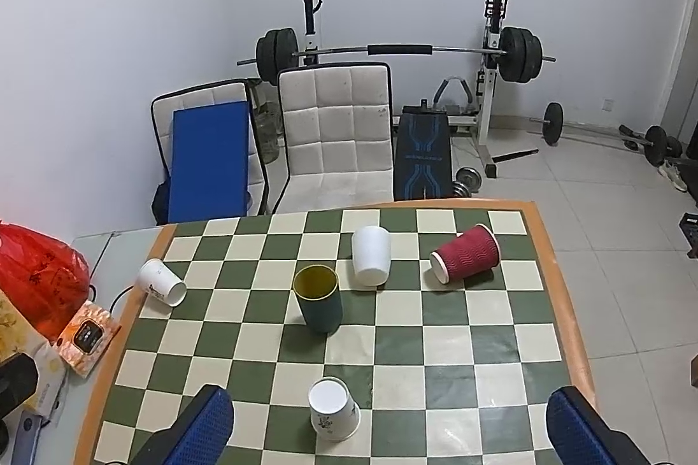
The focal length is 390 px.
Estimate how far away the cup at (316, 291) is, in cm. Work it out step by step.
Real size ≈ 11.0 cm
Endpoints: (311, 265), (325, 333)
Apparent size = √((325 − 311)² + (333 − 265)²) = 69 px
Depth = focal length × real size ÷ apparent size = 390 × 11.0 ÷ 69 = 62.2 cm
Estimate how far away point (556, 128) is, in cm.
222.3
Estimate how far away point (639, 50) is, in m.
1.898
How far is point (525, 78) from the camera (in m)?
1.743
